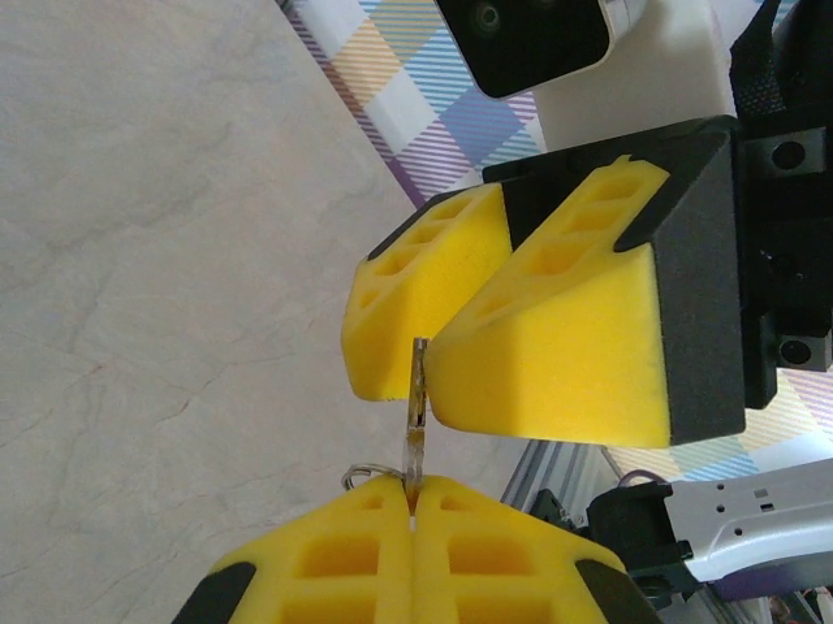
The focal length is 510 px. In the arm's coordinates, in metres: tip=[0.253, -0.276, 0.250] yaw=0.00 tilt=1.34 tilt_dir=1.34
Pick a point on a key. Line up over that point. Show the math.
Key: at (417, 406)
Where the gripper would land: (413, 506)
Gap right in the image: about -0.009 m
Gap up in the image: about 0.012 m
Image right, in the arm's axes = (cos(yaw), sin(yaw)) = (cos(0.00), sin(0.00)) = (1.000, 0.000)
Image up, in the arm's axes = (-sin(yaw), cos(yaw)) = (0.000, 1.000)
Move = gap right * image right + gap up * image up = -0.009 * (1.000, 0.000) + 0.012 * (0.000, 1.000) = (-0.009, 0.012) m
Target = tip + move = (0.253, -0.276) + (-0.009, 0.012) = (0.244, -0.264) m
Distance to move = sqrt((-0.009)^2 + 0.012^2) = 0.015 m
Lined up to begin with (within 0.02 m)? 0.015 < 0.02, so yes
